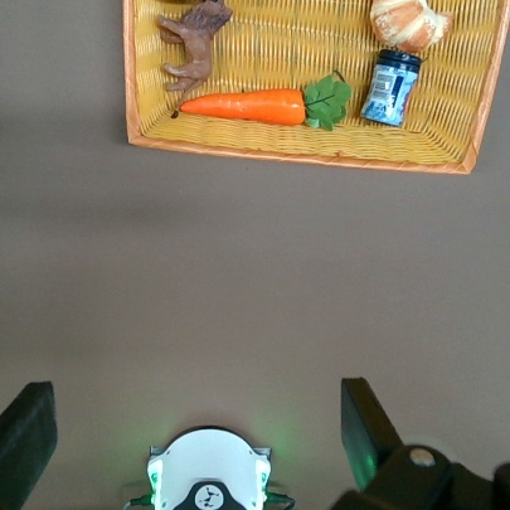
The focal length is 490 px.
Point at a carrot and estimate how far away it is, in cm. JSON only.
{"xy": [277, 106], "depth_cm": 55.0}
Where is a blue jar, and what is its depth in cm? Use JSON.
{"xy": [396, 76], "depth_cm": 53.1}
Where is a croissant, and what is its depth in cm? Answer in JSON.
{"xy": [407, 24], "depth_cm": 51.4}
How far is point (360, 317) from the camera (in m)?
0.677
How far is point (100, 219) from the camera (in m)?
0.618
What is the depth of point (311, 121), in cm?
55.9
